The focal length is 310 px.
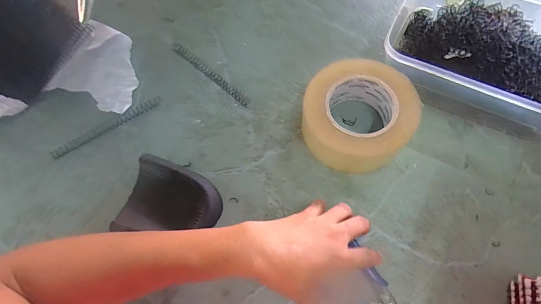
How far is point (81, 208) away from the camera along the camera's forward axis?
38.9cm

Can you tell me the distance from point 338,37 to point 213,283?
0.380m

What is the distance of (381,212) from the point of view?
0.349m

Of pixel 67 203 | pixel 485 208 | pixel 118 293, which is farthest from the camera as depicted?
pixel 67 203

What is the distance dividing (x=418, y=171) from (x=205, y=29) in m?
0.374

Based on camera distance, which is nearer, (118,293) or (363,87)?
(118,293)

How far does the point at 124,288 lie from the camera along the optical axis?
0.240 m

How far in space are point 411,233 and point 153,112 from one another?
0.361 meters

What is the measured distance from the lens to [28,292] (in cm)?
22.6

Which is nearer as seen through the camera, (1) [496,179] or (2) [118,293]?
(2) [118,293]

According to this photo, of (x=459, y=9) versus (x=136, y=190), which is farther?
(x=459, y=9)

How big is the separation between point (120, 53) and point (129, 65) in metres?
0.031

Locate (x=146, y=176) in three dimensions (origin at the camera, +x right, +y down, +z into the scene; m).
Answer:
(-0.147, 0.030, 0.365)

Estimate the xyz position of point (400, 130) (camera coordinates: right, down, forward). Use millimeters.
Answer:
(143, -24, 338)

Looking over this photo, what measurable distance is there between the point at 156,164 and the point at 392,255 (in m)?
0.285

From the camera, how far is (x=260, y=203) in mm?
364

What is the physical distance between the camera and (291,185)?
1.200 feet

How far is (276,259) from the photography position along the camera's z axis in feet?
0.778

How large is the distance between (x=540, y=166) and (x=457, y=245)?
0.148 metres

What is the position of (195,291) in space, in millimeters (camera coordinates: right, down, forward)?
(-82, 151, 332)

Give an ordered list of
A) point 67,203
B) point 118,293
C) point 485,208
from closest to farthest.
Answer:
point 118,293 → point 485,208 → point 67,203

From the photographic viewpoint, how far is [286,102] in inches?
16.57

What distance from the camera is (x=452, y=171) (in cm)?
36.4
